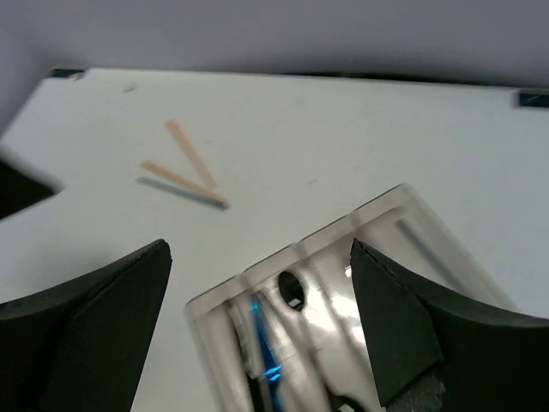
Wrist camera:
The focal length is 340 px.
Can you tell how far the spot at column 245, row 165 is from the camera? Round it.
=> ~56 cm
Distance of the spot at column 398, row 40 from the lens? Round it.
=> ~52 cm
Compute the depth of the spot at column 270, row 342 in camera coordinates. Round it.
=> ~43 cm
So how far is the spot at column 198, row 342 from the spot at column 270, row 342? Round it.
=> ~10 cm
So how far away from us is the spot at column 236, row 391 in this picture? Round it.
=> ~41 cm
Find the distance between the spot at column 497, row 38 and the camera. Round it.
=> ~47 cm
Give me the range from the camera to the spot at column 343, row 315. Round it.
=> ~42 cm
